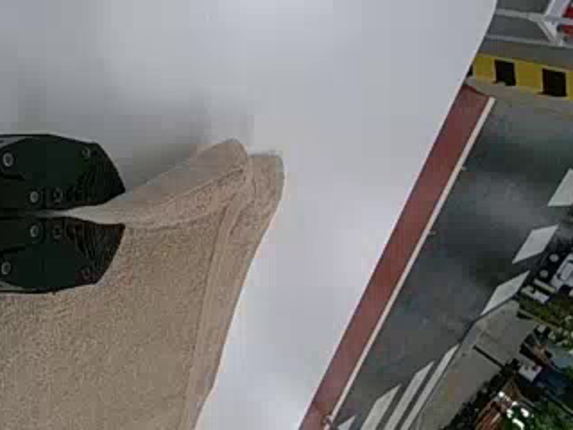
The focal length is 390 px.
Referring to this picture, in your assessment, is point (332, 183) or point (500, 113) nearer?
point (332, 183)

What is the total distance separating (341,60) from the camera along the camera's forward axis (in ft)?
0.869

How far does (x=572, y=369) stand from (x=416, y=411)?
19.464 ft

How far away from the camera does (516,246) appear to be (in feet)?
17.988

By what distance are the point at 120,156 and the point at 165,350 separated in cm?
15.4

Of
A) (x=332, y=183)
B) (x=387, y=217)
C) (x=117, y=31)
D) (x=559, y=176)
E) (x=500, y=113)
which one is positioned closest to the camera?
(x=117, y=31)

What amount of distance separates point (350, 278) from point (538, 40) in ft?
5.446

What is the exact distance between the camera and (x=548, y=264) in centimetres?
802.0

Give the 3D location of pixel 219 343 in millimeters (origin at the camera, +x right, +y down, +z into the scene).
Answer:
(-56, 105, 315)

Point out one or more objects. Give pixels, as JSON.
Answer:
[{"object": "towel", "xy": [90, 357]}]

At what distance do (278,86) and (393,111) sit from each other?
13.7cm

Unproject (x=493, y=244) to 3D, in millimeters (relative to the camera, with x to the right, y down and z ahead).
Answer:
(2326, 334, 4575)

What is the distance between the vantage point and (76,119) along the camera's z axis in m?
0.168

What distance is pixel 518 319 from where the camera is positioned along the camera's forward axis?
26.130 feet

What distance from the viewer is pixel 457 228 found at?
3.461m

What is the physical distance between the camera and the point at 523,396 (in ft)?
34.909

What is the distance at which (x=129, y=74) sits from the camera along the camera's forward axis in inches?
6.91

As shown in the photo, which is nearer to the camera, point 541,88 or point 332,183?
point 332,183
